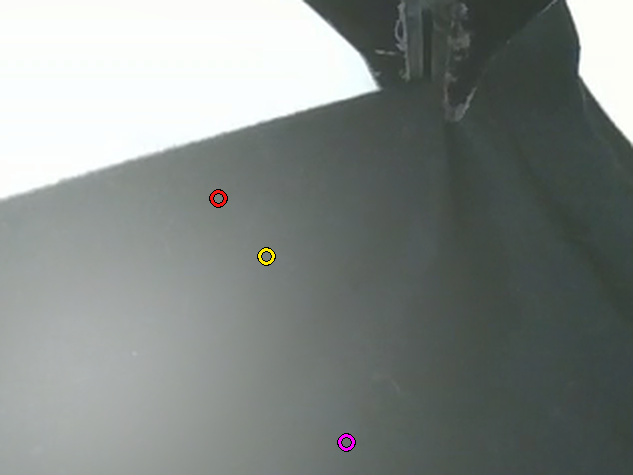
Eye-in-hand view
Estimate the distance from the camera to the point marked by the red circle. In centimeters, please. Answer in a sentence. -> The point marked by the red circle appears at a camera distance of 15 centimetres.
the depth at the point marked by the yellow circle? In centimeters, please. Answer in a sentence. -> The camera sees the point marked by the yellow circle at a depth of 14 centimetres.
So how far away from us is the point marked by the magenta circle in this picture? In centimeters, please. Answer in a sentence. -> The depth of the point marked by the magenta circle is 13 centimetres.
